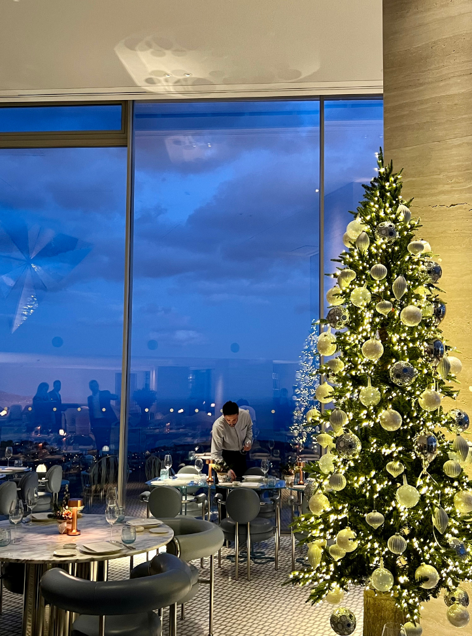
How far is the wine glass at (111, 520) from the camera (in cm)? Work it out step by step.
Opposite edges: (110, 501), (110, 541)
Physical size ~ 26.6 cm
Apparent size = 541 - 501 = 40 px
Focal length ~ 590 px
Distance = focal length * physical size / apparent size = 590 * 26.6 / 40 = 392.4 cm
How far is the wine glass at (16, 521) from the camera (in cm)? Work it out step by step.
Opposite edges: (16, 499), (16, 543)
Physical size ~ 28.7 cm
Apparent size = 543 - 499 = 44 px
Distance = focal length * physical size / apparent size = 590 * 28.7 / 44 = 384.8 cm
